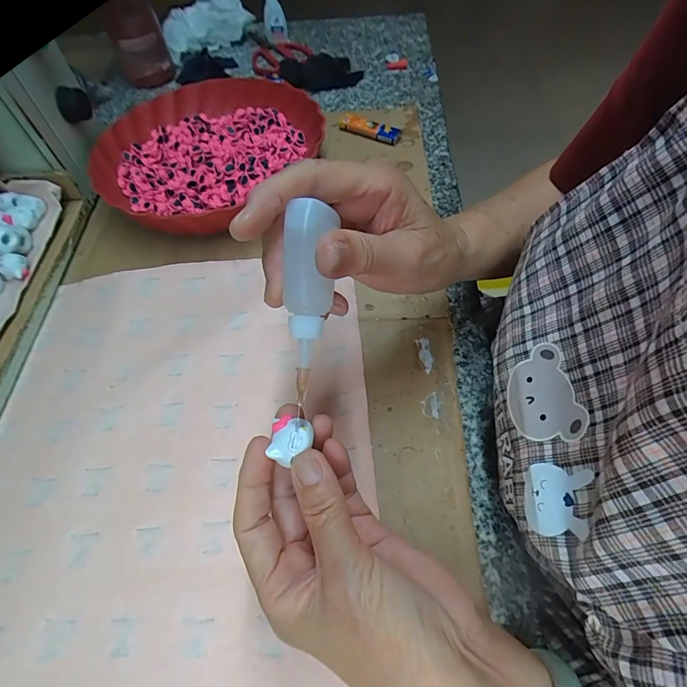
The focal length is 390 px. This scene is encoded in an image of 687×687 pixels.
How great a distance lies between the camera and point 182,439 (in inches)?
11.55

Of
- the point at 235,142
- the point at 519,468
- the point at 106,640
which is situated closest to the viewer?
the point at 519,468

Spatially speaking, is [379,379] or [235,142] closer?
[379,379]

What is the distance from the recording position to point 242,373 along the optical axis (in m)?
0.319

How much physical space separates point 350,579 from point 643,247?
0.192 metres

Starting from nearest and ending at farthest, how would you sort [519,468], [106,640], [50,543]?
1. [519,468]
2. [106,640]
3. [50,543]

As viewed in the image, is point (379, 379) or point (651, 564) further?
point (379, 379)

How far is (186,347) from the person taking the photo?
0.332m

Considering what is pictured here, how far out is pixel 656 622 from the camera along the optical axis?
13.6 cm

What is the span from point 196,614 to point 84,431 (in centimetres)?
15.9

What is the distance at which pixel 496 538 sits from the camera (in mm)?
252

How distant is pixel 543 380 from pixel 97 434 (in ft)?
1.013

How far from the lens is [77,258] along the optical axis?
0.403 m

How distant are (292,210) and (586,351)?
0.154 metres

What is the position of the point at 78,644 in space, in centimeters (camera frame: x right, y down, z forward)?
(-15.4, 17.5, 23.0)

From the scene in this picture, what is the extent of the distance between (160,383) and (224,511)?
11.9cm

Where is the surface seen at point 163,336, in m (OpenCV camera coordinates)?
(-0.157, -0.006, 0.344)

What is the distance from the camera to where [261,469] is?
0.625 ft

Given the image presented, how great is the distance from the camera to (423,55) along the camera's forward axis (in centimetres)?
59.6

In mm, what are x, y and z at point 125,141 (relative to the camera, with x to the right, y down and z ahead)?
(-250, -231, 452)

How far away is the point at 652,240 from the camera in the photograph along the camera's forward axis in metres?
0.174

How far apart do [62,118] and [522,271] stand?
1.483 feet

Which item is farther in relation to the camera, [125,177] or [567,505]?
[125,177]
